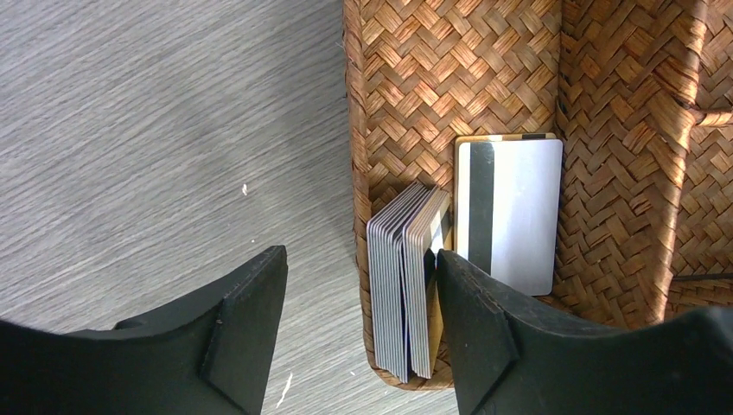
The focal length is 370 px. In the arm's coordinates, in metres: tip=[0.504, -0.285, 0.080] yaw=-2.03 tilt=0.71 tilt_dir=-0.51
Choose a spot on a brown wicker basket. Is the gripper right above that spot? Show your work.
Brown wicker basket: pixel (467, 67)
Going straight down, the gripper lands at: (358, 254)
Error right in the image ≈ 0.055 m
Error up in the image ≈ 0.082 m
Image right, in the arm's axes = (cos(yaw), sin(yaw)) = (cos(-2.03), sin(-2.03)) = (-0.443, -0.896)
Image up, in the arm's axes = (-sin(yaw), cos(yaw)) = (0.896, -0.443)
Move = error right × image right + error up × image up = 0.055 × (-0.443, -0.896) + 0.082 × (0.896, -0.443) = (0.049, -0.086) m
New position = tip + move = (0.504, -0.285) + (0.049, -0.086) = (0.553, -0.371) m
Length of the move = √(0.049² + (-0.086)²) = 0.099 m
Lined up (within 0.02 m)? 0.099 ≥ 0.02, so no
